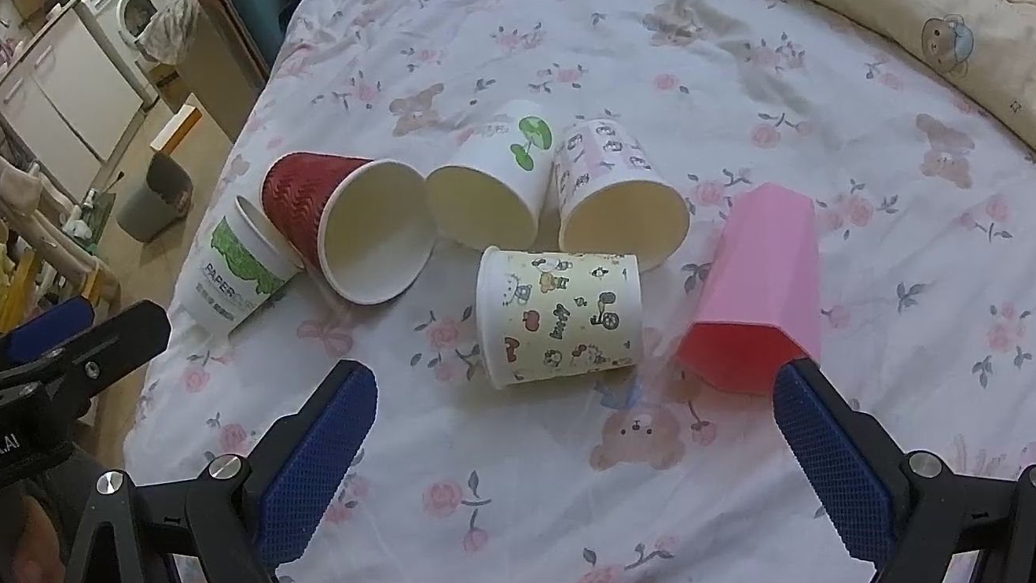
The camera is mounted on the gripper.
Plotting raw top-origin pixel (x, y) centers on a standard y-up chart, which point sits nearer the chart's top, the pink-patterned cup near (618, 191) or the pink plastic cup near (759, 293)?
the pink plastic cup
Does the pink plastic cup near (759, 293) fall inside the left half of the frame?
no
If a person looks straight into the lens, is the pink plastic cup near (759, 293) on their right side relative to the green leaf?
no
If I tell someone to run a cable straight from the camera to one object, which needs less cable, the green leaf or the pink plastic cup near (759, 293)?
the pink plastic cup
